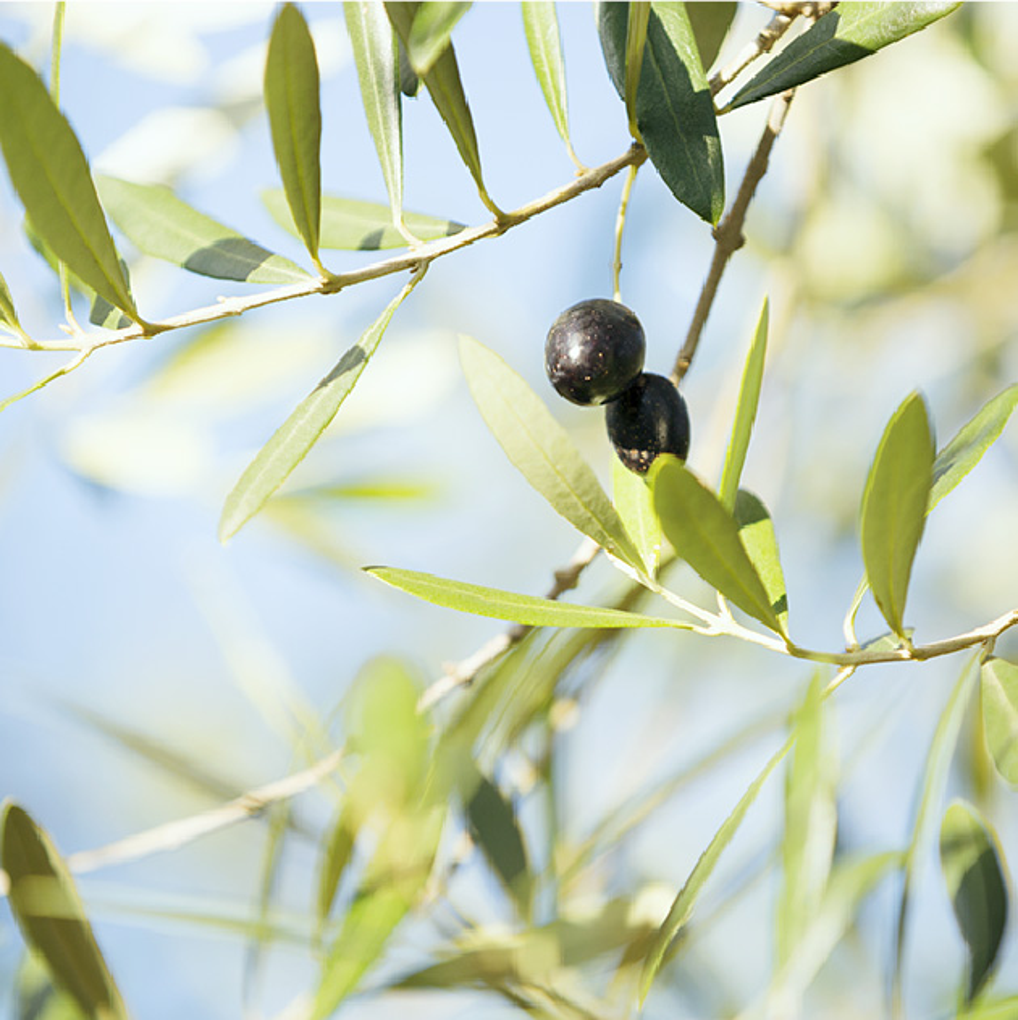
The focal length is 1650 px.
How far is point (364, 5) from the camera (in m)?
0.23
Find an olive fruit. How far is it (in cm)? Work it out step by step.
Location: (593, 351)
Endpoints: (566, 398), (622, 304)
Size in the image = sqrt((622 - 566)^2 + (398 - 304)^2) = 109 px
Real size ≈ 1.8 cm
Depth = focal length * real size / size in the image = 1650 * 1.8 / 109 = 27.2 cm
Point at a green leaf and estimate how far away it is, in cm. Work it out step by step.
Location: (514, 603)
Endpoints: (365, 571), (685, 629)
Size in the image = sqrt((685 - 365)^2 + (629 - 571)^2) = 325 px
Real size ≈ 4.5 cm
Depth = focal length * real size / size in the image = 1650 * 4.5 / 325 = 22.8 cm
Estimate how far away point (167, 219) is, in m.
0.26
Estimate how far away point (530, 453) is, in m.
0.23
